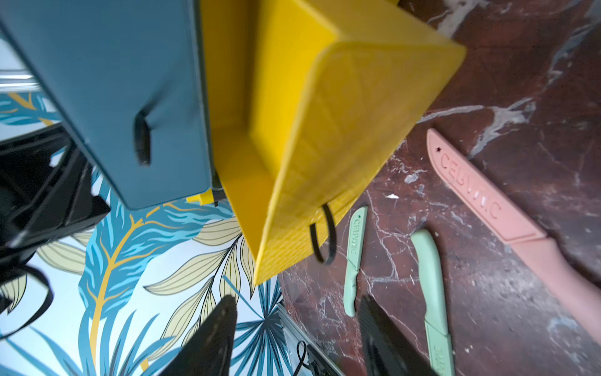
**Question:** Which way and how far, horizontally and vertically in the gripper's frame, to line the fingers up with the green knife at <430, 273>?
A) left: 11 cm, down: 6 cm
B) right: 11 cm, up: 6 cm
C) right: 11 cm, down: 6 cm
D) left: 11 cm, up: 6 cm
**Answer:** C

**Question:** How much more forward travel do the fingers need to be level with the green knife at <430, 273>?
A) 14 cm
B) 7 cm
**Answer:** B

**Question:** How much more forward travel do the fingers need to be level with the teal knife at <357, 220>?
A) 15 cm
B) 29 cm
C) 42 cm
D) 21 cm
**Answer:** A

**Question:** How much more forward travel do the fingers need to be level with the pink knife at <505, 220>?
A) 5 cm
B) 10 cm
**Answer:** A

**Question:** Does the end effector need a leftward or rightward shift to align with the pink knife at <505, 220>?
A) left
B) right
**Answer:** B

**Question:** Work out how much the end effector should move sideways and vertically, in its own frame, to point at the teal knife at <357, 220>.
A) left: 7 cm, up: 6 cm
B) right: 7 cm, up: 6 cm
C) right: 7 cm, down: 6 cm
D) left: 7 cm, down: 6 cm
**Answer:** C

